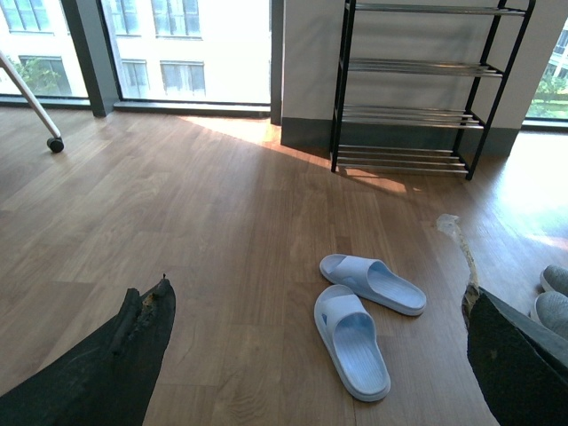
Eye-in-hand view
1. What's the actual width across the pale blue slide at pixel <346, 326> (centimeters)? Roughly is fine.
The width across the pale blue slide at pixel <346, 326> works out to 10 centimeters.
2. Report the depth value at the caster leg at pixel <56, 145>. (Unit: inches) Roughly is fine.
The caster leg at pixel <56, 145> has a depth from the camera of 56 inches.
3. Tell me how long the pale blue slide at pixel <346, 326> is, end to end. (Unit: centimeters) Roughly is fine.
Measured end to end, the pale blue slide at pixel <346, 326> is approximately 23 centimeters.
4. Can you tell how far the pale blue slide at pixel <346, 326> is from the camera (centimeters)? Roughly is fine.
The pale blue slide at pixel <346, 326> has a depth from the camera of 67 centimeters.
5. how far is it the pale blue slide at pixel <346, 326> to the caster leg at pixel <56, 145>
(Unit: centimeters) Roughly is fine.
The pale blue slide at pixel <346, 326> and the caster leg at pixel <56, 145> are 137 centimeters apart.
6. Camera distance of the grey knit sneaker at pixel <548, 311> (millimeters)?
Seen from the camera, the grey knit sneaker at pixel <548, 311> lies at a depth of 699 millimeters.
